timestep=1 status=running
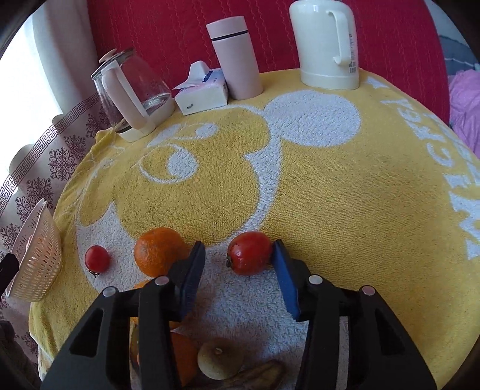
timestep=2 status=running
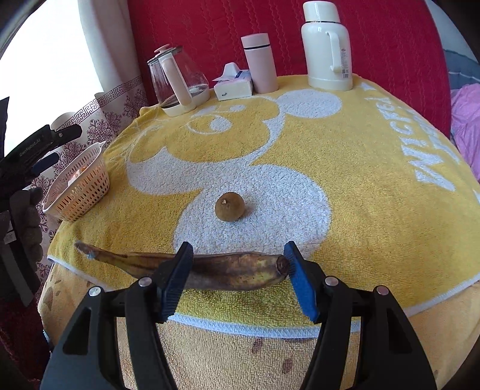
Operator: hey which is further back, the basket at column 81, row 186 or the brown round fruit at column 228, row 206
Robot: I'd go with the basket.
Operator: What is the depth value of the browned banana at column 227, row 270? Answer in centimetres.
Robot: Roughly 10.7 cm.
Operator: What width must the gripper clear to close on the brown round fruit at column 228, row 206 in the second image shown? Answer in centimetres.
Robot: Looks like 2.8 cm.
